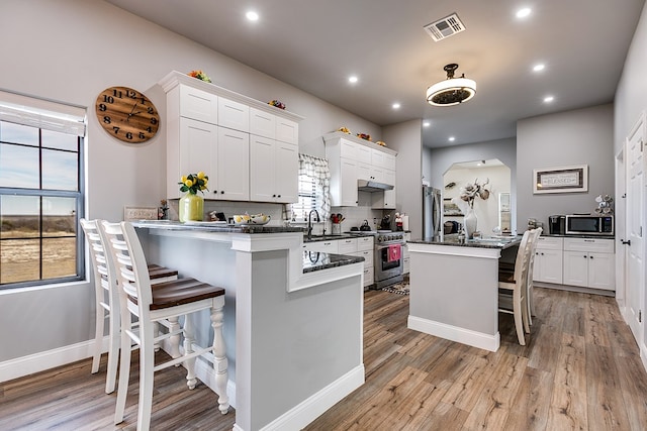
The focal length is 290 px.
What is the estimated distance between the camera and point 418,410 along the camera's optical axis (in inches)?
73.0

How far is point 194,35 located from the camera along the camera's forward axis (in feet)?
10.3

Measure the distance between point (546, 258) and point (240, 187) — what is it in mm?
5256

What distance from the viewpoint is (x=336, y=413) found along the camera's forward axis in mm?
1812

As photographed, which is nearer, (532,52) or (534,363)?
(534,363)

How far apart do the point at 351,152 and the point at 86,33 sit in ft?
11.8

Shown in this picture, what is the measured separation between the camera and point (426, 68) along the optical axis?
383 centimetres

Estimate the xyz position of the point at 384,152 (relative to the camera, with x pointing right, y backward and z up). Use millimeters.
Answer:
(1214, -5805, 1244)

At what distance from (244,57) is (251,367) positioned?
3.49m

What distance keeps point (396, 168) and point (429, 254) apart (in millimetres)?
3444

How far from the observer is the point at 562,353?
2621 millimetres

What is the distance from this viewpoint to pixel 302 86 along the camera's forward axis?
4430 mm

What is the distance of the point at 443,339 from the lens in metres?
2.91

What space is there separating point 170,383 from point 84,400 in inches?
20.0

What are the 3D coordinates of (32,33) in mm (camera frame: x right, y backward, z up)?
(-2271, -2285, 1422)

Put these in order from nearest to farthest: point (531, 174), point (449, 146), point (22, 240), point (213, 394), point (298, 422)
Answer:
1. point (298, 422)
2. point (213, 394)
3. point (22, 240)
4. point (531, 174)
5. point (449, 146)

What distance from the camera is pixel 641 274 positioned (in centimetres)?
260

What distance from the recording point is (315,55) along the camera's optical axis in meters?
3.55

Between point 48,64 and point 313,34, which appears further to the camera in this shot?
point 313,34

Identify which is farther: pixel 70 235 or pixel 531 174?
pixel 531 174

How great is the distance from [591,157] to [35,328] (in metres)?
7.63

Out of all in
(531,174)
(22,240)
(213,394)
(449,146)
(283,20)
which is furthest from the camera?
(449,146)

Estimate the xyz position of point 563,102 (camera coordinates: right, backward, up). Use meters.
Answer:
(4.00, -4.87, 1.89)
